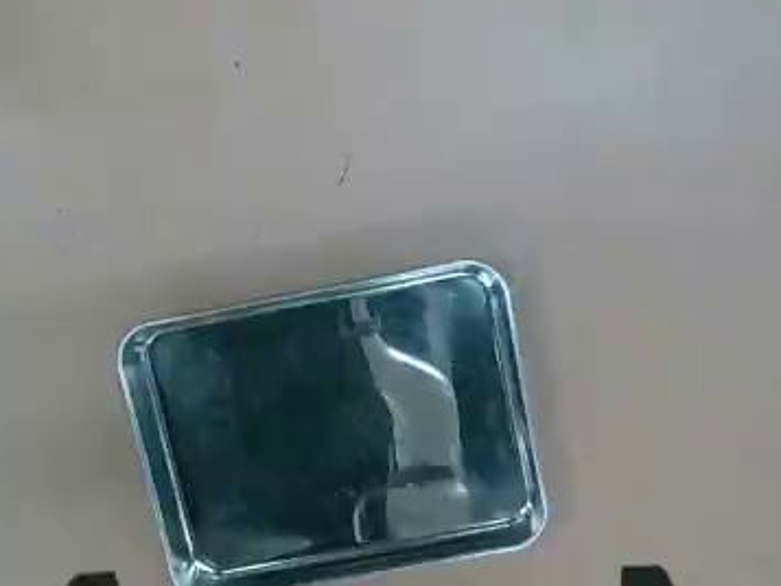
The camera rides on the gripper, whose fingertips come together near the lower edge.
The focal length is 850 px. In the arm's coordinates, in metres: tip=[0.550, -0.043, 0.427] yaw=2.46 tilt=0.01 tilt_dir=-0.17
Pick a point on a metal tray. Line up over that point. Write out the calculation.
Metal tray: at (331, 431)
Spot straight below the gripper: (422, 282)
Offset right in the image ≈ -0.064 m
Offset up in the image ≈ -0.104 m
Image right, in the arm's axes = (cos(yaw), sin(yaw)) = (cos(2.46), sin(2.46)) = (-0.777, 0.630)
Image up, in the arm's axes = (-sin(yaw), cos(yaw)) = (-0.630, -0.777)
Move = offset right × image right + offset up × image up = -0.064 × (-0.777, 0.630) + (-0.104) × (-0.630, -0.777) = (0.115, 0.040) m
Goal = tip + move = (0.550, -0.043) + (0.115, 0.040) = (0.665, -0.003) m
Length of the move = √(0.115² + 0.040²) = 0.122 m
Lined up to begin with (within 0.02 m)? 0.122 ≥ 0.02, so no
